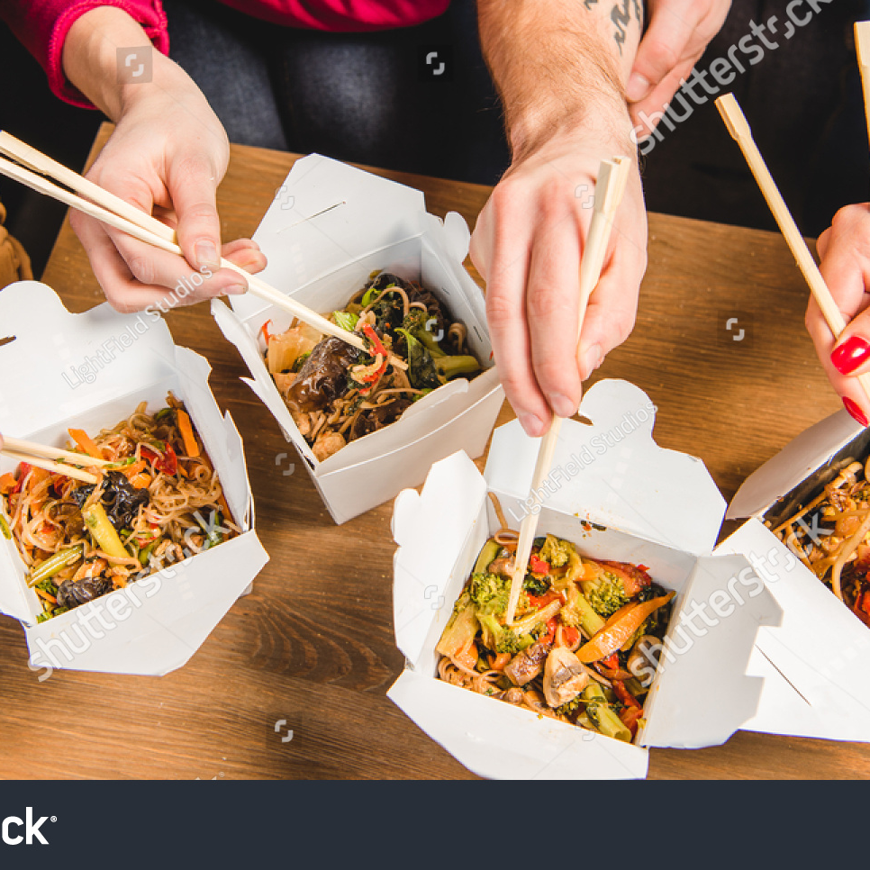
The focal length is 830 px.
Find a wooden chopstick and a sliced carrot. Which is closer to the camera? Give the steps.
Wooden chopstick: at (585, 291), depth ~ 32.3 cm
Sliced carrot: at (619, 629), depth ~ 38.0 cm
Compare the depths: 32.3 < 38.0
Closer to the camera: wooden chopstick
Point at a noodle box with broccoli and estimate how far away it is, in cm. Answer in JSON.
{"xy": [600, 529], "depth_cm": 37.9}
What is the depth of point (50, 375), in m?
0.41
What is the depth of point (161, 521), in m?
0.41
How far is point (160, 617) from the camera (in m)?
0.35
